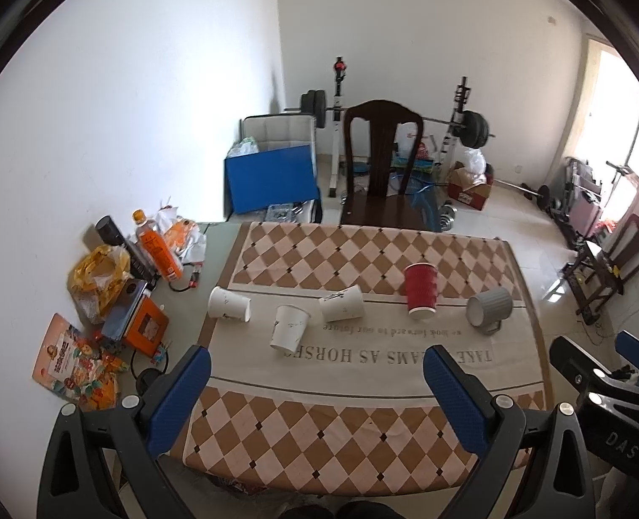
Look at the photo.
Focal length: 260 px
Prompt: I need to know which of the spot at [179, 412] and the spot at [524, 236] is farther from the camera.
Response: the spot at [524, 236]

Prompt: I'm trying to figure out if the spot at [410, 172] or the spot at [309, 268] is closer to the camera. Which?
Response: the spot at [309, 268]

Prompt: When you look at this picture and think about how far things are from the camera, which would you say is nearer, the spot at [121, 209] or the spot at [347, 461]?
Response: the spot at [347, 461]

